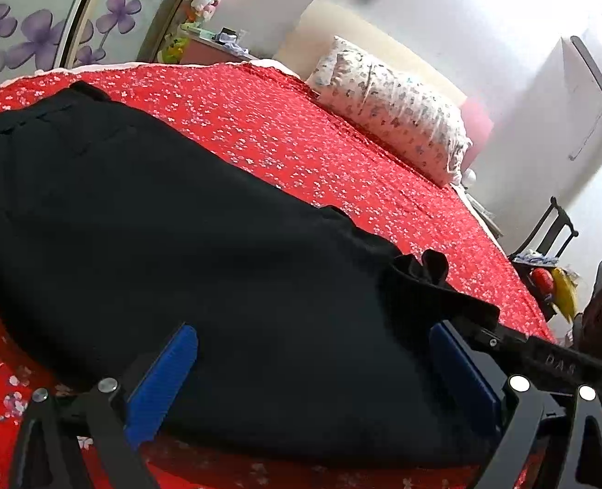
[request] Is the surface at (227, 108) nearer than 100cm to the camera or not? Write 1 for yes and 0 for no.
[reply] 1
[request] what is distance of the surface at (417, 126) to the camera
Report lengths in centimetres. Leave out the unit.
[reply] 104.1
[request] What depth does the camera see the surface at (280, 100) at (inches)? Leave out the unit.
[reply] 30.6
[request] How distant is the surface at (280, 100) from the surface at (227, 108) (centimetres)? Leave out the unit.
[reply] 36.3
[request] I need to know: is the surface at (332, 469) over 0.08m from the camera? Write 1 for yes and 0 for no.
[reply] 1
